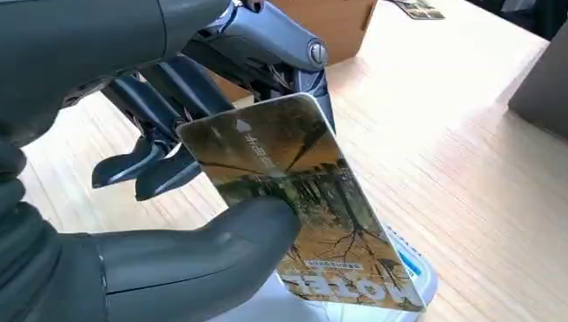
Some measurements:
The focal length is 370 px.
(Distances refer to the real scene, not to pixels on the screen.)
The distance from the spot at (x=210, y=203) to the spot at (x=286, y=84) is 96 mm.
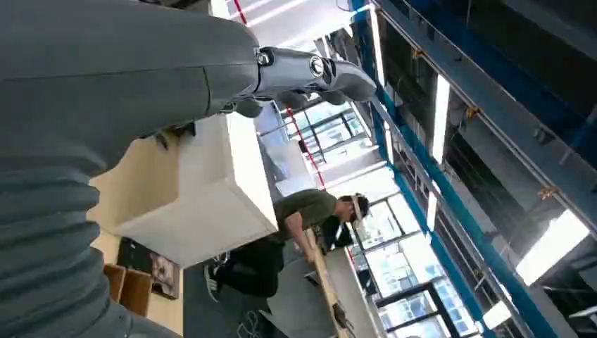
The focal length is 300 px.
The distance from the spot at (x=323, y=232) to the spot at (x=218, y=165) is 2320 mm.
